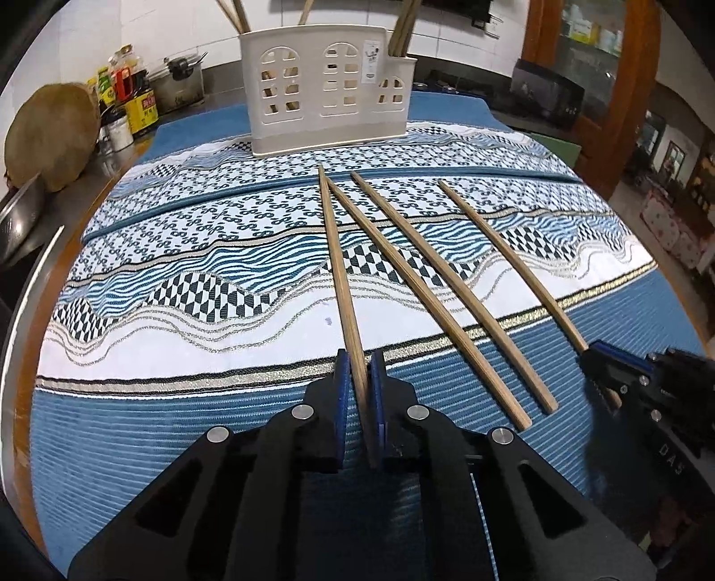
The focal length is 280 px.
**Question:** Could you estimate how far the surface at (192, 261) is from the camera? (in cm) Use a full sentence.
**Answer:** Measured from the camera, the surface at (192, 261) is 16.6 cm away.

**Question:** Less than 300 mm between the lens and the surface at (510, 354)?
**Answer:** Yes.

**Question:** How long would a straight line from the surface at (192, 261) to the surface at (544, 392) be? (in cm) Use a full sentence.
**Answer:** The 3D distance between the surface at (192, 261) and the surface at (544, 392) comes to 23.3 cm.

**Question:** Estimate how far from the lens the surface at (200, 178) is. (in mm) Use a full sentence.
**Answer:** In this image, the depth of the surface at (200, 178) is roughly 234 mm.

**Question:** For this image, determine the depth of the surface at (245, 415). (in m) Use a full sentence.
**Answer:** The range from the camera to the surface at (245, 415) is 0.109 m.

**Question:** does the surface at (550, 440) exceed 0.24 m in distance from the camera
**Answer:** No.

